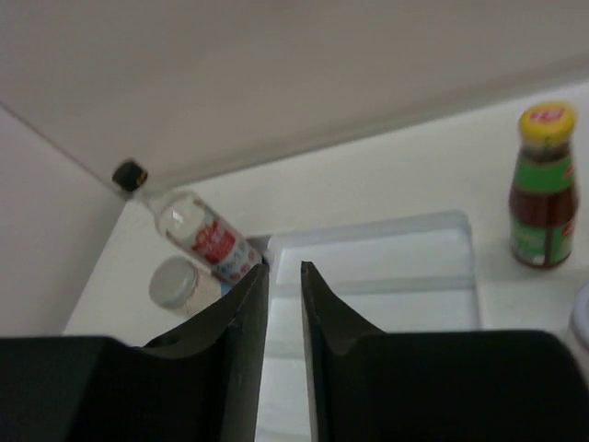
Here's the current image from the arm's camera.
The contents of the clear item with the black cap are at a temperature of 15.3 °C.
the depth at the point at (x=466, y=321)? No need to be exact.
The depth is 374 millimetres.
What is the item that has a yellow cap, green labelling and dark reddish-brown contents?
A bottle of sauce
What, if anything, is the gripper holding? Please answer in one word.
Nothing
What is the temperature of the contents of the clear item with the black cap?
15.3 °C
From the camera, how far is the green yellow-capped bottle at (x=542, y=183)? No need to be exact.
Somewhere near 270 millimetres.
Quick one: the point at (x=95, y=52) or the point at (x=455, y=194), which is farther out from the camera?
It would be the point at (x=95, y=52).
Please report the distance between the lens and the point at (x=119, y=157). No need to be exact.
808 millimetres, roughly.
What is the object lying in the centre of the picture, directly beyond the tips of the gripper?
It is a shallow white tray.
